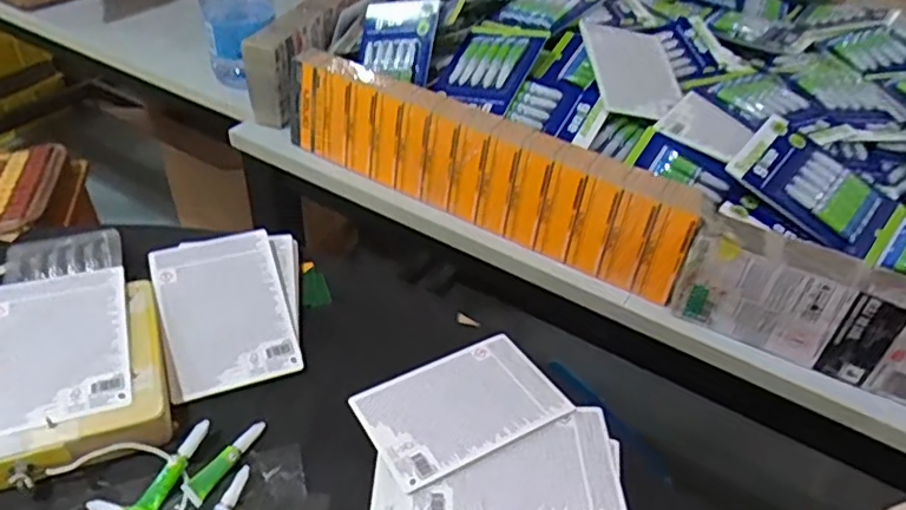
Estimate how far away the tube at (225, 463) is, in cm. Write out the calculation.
Endpoints: (256, 422), (180, 509)
True size ~ 9.3 cm
Apparent size = sqrt((256 - 180)**2 + (509 - 422)**2) = 116 px
Focal length ~ 670 px
Distance from the camera = focal length * true size / apparent size = 670 * 9.3 / 116 = 53.7 cm
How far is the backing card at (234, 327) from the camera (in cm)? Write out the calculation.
Endpoints: (212, 238), (239, 388)
True size ~ 14.7 cm
Apparent size = sqrt((239 - 212)**2 + (388 - 238)**2) = 152 px
Distance from the camera = focal length * true size / apparent size = 670 * 14.7 / 152 = 64.8 cm
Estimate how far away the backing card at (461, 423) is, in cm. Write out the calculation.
Endpoints: (374, 448), (537, 367)
True size ~ 16.1 cm
Apparent size = sqrt((537 - 374)**2 + (448 - 367)**2) = 182 px
Distance from the camera = focal length * true size / apparent size = 670 * 16.1 / 182 = 59.3 cm
